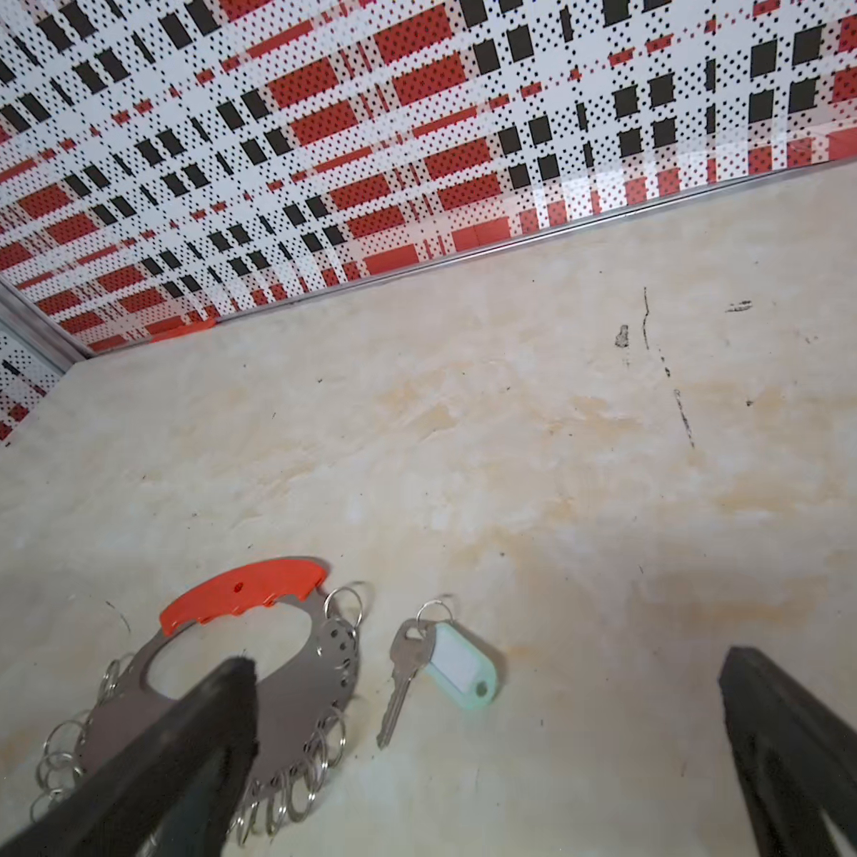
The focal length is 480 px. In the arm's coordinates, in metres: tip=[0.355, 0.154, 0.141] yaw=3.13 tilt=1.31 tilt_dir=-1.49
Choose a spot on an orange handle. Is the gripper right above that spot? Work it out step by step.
Orange handle: at (251, 584)
Going straight down, the gripper lands at: (602, 823)
Gap right in the image ≈ -0.197 m
Gap up in the image ≈ 0.122 m
Image right, in the arm's axes = (cos(yaw), sin(yaw)) = (cos(3.13), sin(3.13)) = (-1.000, 0.012)
Image up, in the arm's axes = (-sin(yaw), cos(yaw)) = (-0.012, -1.000)
Move = gap right × image right + gap up × image up = -0.197 × (-1.000, 0.012) + 0.122 × (-0.012, -1.000) = (0.196, -0.124) m
New position = tip + move = (0.355, 0.154) + (0.196, -0.124) = (0.551, 0.030) m
Length of the move = √(0.196² + (-0.124)²) = 0.232 m
Lined up (within 0.02 m)? 0.232 ≥ 0.02, so no
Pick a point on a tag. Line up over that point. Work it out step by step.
Tag: at (460, 668)
Going straight down, the gripper lands at: (602, 823)
Gap right in the image ≈ -0.055 m
Gap up in the image ≈ 0.056 m
Image right, in the arm's axes = (cos(yaw), sin(yaw)) = (cos(3.13), sin(3.13)) = (-1.000, 0.012)
Image up, in the arm's axes = (-sin(yaw), cos(yaw)) = (-0.012, -1.000)
Move = gap right × image right + gap up × image up = -0.055 × (-1.000, 0.012) + 0.056 × (-0.012, -1.000) = (0.054, -0.057) m
New position = tip + move = (0.355, 0.154) + (0.054, -0.057) = (0.409, 0.097) m
Length of the move = √(0.054² + (-0.057)²) = 0.079 m
Lined up before moving (within 0.02 m)? 0.079 ≥ 0.02, so no
